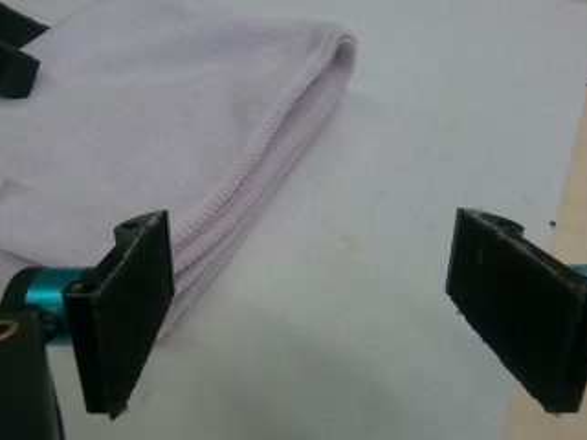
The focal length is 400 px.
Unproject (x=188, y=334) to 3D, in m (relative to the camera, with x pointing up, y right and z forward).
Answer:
(-0.042, -0.039, 0.145)

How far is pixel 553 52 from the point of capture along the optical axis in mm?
277

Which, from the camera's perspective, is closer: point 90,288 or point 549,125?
point 90,288

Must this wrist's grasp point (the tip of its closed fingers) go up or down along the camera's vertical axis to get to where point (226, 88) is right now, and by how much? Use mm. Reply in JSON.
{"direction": "up", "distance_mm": 73}

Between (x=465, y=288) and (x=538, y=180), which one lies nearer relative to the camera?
(x=465, y=288)

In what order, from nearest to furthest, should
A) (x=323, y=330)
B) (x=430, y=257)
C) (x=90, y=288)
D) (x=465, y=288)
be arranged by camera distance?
(x=90, y=288) → (x=465, y=288) → (x=323, y=330) → (x=430, y=257)

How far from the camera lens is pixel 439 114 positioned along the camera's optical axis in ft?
0.76

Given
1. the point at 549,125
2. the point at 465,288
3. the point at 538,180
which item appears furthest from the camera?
the point at 549,125

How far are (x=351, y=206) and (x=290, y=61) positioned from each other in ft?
0.25

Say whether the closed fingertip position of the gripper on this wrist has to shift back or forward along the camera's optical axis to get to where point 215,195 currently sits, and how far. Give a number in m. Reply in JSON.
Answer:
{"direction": "forward", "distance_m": 0.031}

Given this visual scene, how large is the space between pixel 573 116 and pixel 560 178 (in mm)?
57

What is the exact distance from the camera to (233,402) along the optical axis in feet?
0.43

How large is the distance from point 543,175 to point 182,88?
18.7 centimetres

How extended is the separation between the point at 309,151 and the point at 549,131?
0.432 ft

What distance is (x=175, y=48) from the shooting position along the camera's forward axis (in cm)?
21.5

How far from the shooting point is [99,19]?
0.733 feet

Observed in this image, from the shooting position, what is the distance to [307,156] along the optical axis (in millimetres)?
207

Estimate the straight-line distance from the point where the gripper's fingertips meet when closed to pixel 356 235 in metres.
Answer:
0.07

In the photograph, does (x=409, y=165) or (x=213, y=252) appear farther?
(x=409, y=165)

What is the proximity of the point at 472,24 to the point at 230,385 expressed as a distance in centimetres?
30.4

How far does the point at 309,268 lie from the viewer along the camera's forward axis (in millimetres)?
164

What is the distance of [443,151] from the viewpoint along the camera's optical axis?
0.696 feet

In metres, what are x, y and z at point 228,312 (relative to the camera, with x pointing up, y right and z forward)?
(-0.035, -0.025, 0.151)

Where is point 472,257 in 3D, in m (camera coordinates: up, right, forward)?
(-0.009, 0.041, 0.094)

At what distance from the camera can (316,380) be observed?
0.447ft

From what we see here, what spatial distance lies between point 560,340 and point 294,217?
0.12 m

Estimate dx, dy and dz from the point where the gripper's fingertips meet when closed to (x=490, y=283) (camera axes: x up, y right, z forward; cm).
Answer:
(-0.7, 4.0, -2.5)
